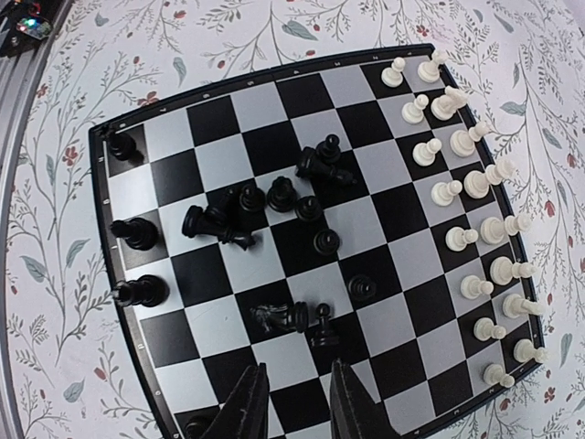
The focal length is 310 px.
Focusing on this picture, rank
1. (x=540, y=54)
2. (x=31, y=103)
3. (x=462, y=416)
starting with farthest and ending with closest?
(x=540, y=54) > (x=31, y=103) > (x=462, y=416)

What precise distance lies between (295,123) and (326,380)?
16.1 centimetres

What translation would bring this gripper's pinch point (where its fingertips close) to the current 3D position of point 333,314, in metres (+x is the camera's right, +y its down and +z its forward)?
(0.021, 0.004, 0.082)

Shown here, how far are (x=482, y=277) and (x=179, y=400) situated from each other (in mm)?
212

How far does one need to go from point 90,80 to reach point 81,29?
0.081m

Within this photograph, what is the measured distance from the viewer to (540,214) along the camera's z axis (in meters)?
0.213

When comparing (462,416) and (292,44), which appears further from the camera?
(292,44)

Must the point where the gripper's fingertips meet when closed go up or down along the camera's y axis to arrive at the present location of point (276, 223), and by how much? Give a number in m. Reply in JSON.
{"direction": "up", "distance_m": 0.049}

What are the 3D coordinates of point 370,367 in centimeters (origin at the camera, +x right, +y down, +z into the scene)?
(4.6, 9.1, 17.0)

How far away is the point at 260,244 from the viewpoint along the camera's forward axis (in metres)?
0.180

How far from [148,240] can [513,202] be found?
27.2 cm

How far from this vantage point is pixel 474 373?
171mm

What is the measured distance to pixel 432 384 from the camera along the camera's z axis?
16.9 cm

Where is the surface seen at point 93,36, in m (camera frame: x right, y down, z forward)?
(-0.194, -0.176, 0.223)

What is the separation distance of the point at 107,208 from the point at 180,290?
0.241 feet

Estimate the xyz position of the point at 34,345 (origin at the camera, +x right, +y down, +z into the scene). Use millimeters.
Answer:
(-205, 101, 172)

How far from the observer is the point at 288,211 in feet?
0.603

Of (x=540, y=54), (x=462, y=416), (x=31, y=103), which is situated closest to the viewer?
(x=462, y=416)

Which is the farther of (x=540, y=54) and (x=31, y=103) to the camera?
(x=540, y=54)

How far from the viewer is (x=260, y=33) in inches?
8.99

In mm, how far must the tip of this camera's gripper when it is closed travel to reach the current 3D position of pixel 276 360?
82

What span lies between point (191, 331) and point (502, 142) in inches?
11.01

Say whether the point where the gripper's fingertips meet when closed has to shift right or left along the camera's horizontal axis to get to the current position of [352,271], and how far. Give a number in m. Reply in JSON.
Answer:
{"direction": "right", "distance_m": 0.033}

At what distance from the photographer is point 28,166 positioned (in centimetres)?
19.7

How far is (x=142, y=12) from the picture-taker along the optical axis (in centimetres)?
23.0

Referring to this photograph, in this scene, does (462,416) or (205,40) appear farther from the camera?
(205,40)

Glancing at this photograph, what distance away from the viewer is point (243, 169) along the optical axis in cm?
18.8
